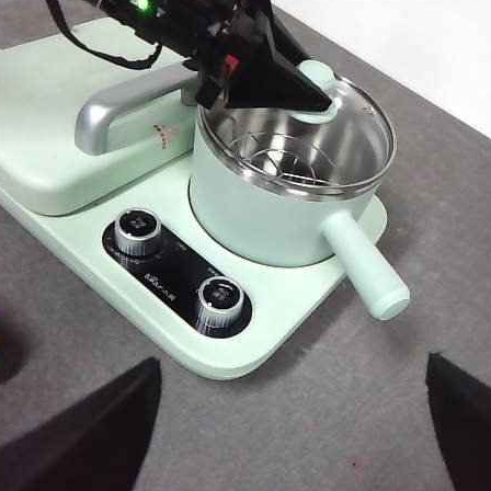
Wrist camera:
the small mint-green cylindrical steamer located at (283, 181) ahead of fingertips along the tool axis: 8.9 inches
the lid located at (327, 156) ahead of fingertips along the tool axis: 13.2 inches
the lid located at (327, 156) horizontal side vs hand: Right
